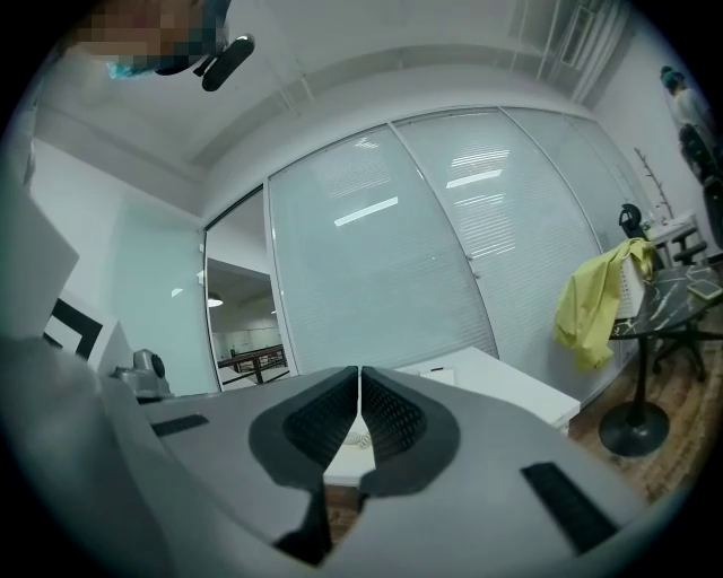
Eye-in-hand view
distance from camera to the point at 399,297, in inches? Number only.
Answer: 33.1
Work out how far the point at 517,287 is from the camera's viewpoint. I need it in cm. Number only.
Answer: 69.5
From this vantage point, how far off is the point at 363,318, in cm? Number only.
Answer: 86.9
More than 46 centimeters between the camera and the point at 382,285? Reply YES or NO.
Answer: YES
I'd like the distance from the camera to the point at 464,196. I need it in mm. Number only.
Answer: 821
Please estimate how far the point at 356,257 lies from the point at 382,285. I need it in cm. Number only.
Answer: 20.8
